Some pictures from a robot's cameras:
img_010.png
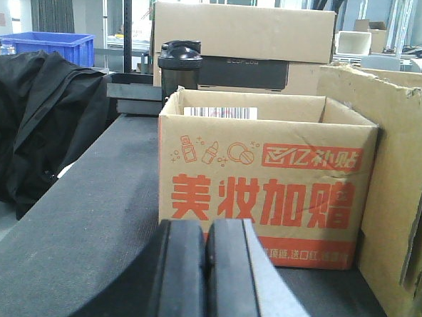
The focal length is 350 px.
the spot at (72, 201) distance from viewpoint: 47.1 cm
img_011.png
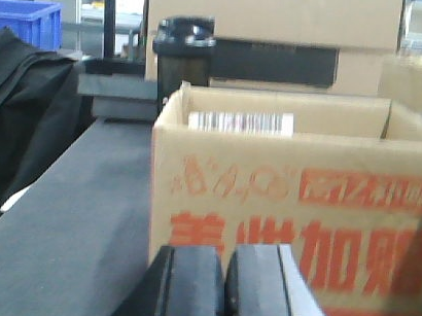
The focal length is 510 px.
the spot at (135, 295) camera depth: 8.6 cm
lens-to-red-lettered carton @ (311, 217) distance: 32.7 cm
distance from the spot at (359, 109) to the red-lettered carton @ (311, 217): 15.8 cm
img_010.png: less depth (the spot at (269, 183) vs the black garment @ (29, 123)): the spot at (269, 183)
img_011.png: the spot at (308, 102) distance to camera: 44.3 cm
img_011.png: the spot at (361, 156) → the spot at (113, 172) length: 43.4 cm
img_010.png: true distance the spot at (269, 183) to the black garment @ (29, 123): 94.1 cm
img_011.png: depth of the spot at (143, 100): 86.0 cm
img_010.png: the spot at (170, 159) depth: 33.8 cm
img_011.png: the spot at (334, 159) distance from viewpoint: 31.2 cm
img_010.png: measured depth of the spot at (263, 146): 33.0 cm
